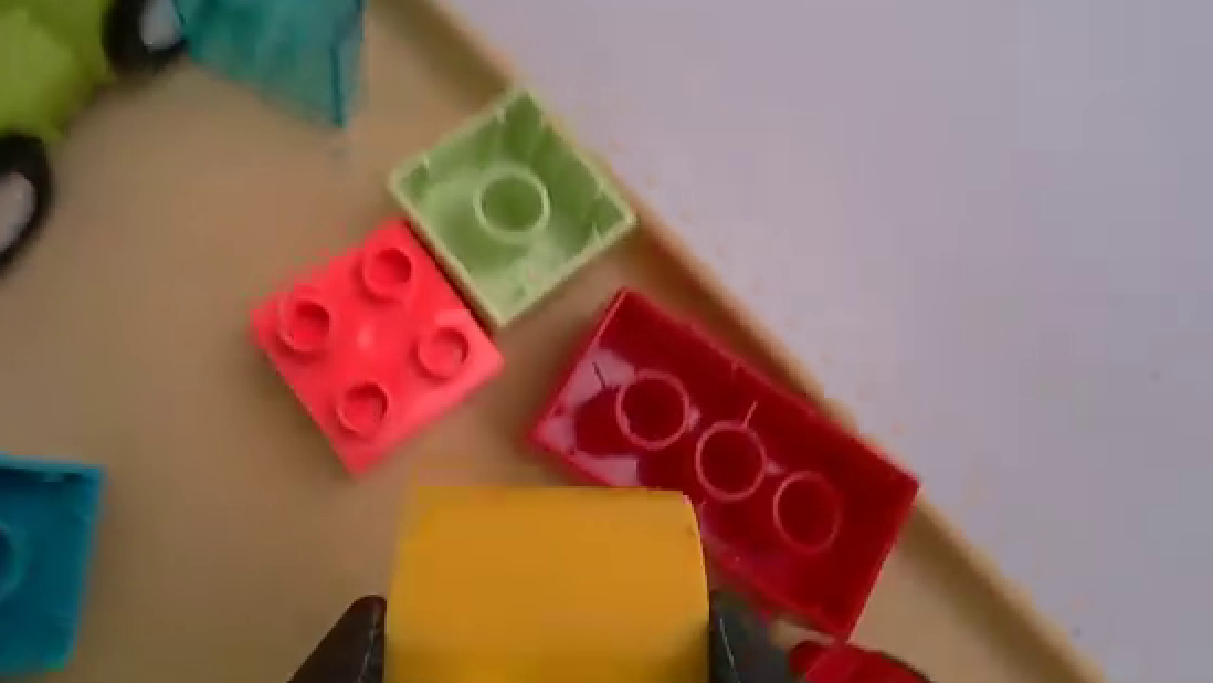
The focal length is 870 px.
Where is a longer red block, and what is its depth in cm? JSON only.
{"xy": [723, 449], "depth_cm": 15.4}
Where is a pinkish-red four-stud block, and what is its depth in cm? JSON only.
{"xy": [376, 343], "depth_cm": 14.4}
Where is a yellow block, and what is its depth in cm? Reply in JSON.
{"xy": [546, 615], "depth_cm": 8.5}
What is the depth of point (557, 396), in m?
0.15
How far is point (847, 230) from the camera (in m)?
0.19
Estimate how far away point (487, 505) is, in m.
0.10
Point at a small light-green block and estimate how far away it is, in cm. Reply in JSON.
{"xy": [513, 206], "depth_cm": 15.8}
